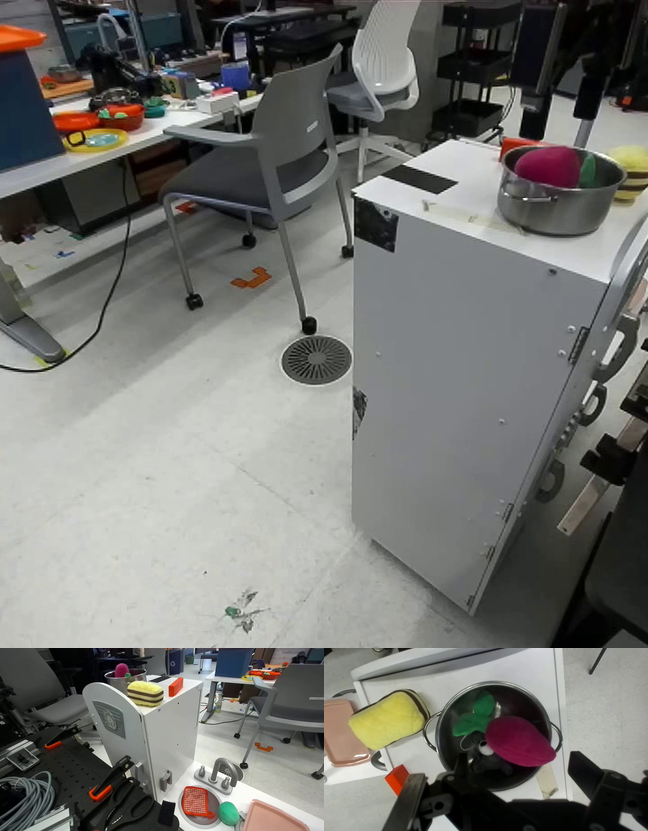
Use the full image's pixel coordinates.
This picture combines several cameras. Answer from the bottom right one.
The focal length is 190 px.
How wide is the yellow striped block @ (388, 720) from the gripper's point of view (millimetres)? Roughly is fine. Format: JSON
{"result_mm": 46}
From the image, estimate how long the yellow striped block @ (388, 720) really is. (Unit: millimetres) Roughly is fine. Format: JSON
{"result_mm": 82}
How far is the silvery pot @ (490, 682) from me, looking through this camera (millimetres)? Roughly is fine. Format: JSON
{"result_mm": 179}
